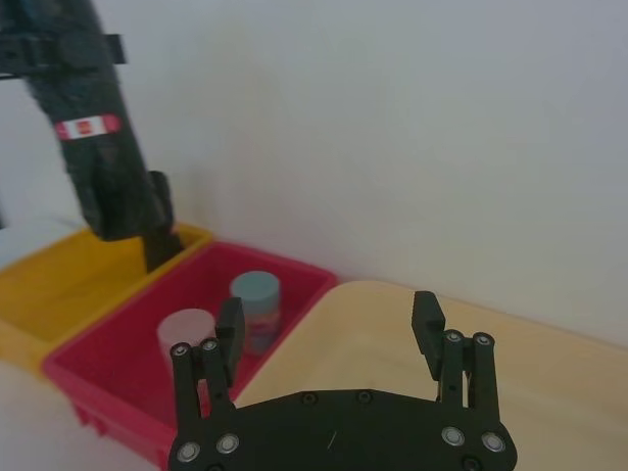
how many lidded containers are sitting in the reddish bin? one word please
two

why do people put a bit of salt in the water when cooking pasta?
it seasons the pasta while it cooks.

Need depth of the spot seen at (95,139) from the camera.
Approximately 23.4 cm.

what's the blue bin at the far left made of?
that bin is yellow, not blue

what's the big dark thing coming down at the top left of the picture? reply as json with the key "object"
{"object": "robot arm"}

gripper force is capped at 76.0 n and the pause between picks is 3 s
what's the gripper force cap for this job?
the gripper force is capped at 76.0 n.

